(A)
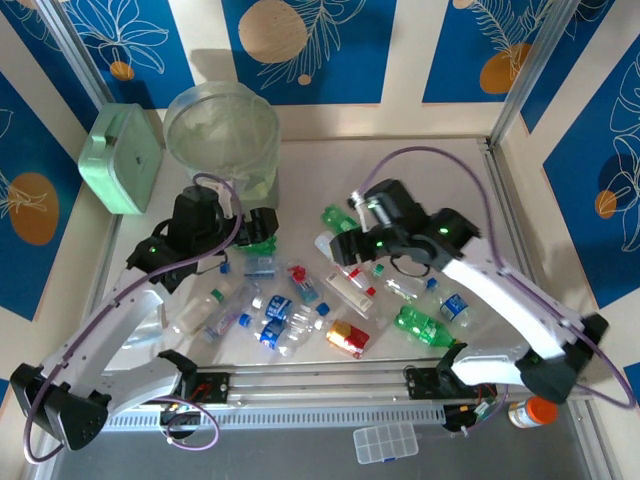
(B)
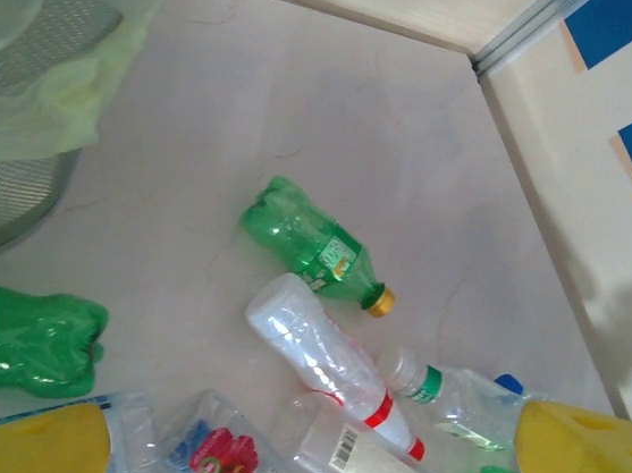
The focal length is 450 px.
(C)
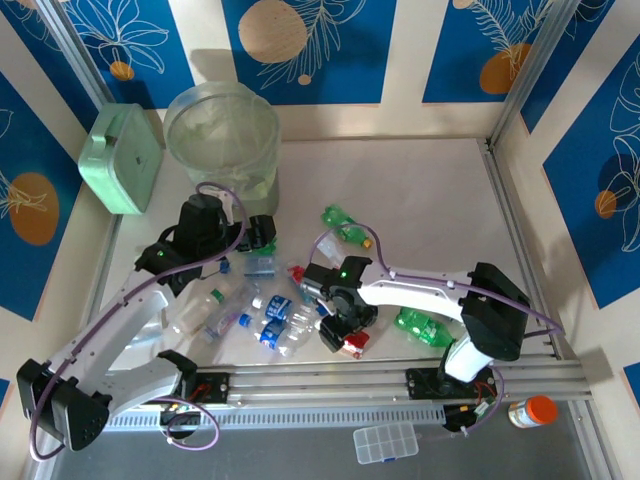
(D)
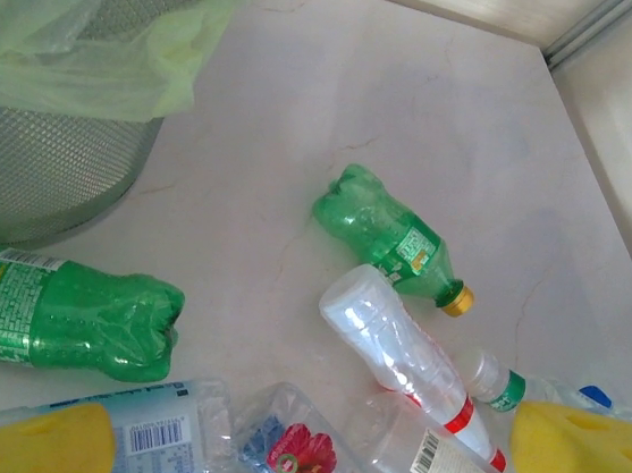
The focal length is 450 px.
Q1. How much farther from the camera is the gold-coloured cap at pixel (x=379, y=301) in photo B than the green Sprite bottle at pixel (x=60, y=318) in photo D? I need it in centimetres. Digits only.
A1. 18.8

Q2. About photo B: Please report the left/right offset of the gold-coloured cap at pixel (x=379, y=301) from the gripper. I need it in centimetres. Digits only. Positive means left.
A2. -6.6

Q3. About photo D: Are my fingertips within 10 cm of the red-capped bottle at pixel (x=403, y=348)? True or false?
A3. False.

